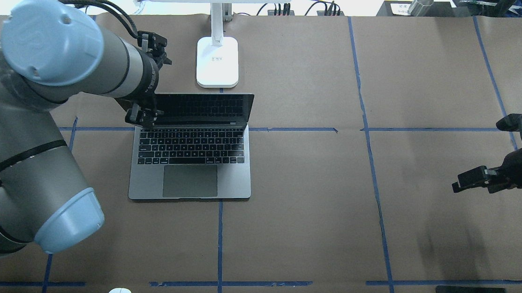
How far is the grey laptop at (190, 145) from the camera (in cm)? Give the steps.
True span ≈ 31.0 cm
Edges: (132, 145), (249, 145)
Apparent span = 249 - 132 = 117 px
Focal length ≈ 330 px
Distance from the camera = focal length · true span / apparent span = 330 · 31.0 / 117 = 87.4 cm
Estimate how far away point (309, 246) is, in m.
0.789
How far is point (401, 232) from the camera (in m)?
0.800
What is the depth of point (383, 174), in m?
0.854
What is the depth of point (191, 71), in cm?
95.6
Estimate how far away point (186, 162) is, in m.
0.852
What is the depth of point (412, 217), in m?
0.817
